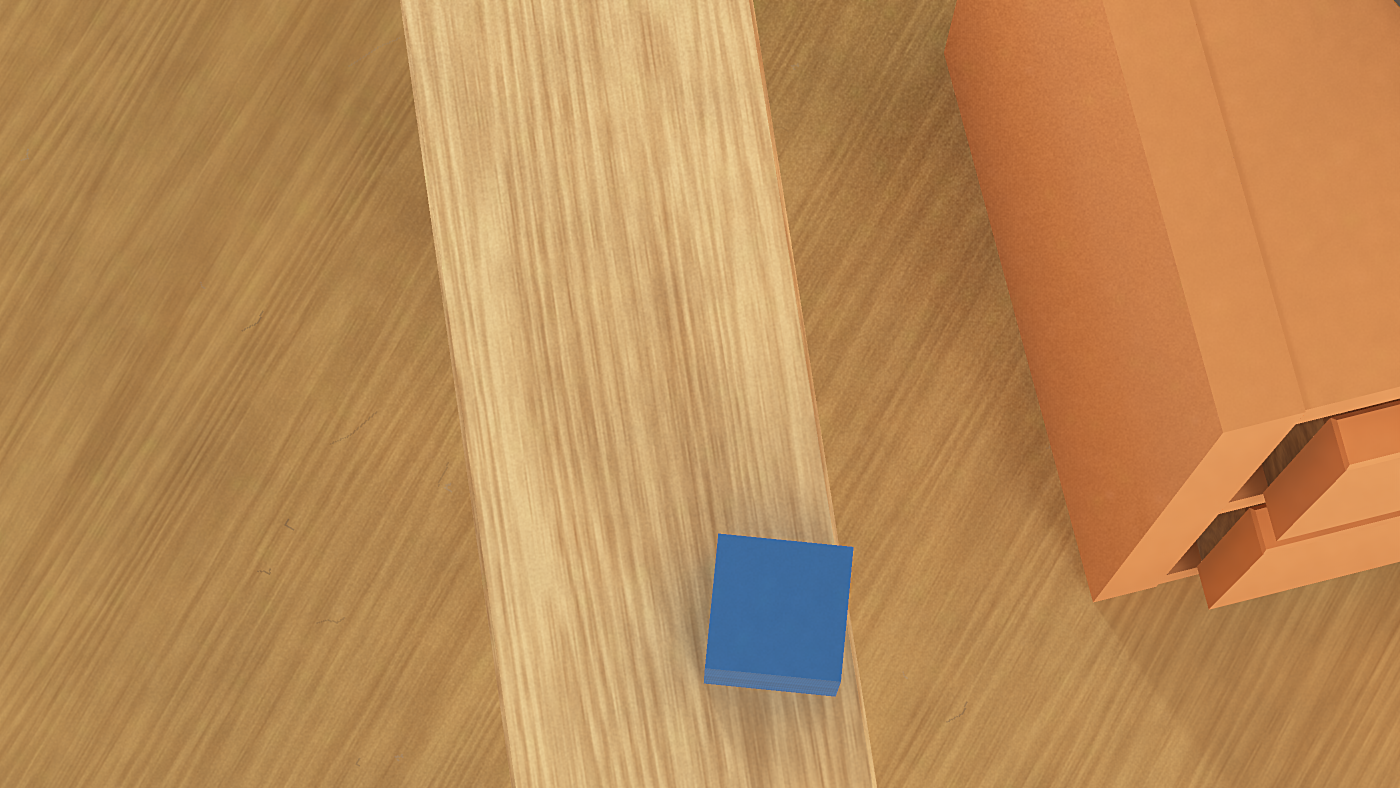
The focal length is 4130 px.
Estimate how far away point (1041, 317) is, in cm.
109.0
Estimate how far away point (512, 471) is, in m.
0.933
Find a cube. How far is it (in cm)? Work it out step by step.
Pixel: (778, 615)
Opposite edges: (771, 689), (786, 540)
Size in the image = √((786 - 771)² + (689 - 540)²) = 150 px
Physical size ≈ 3.3 cm
Distance from the camera = focal length × physical size / size in the image = 4130 × 3.3 / 150 = 90.9 cm
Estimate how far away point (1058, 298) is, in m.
1.051
